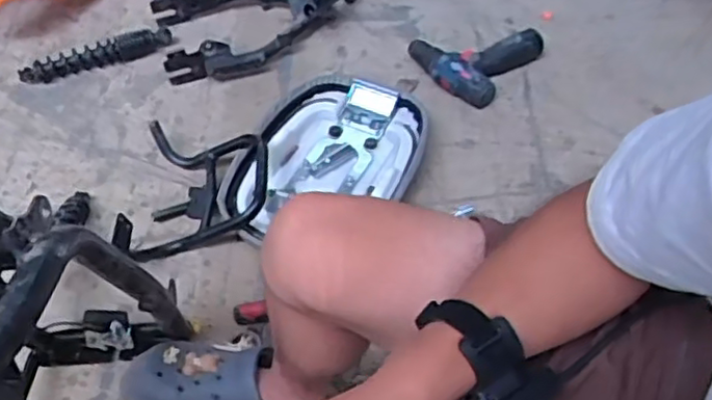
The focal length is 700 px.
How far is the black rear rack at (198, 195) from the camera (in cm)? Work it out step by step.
Opposite edges: (117, 218), (254, 218)
Real size ~ 21.2 cm
Apparent size = 254 - 117 = 137 px
Distance from the camera = focal length * real size / apparent size = 700 * 21.2 / 137 = 108.3 cm
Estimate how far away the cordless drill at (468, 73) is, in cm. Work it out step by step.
Opposite edges: (409, 56), (544, 43)
Real size ~ 24.4 cm
Apparent size = sqrt((544 - 409)**2 + (56 - 43)**2) = 136 px
Distance from the camera = focal length * real size / apparent size = 700 * 24.4 / 136 = 125.6 cm
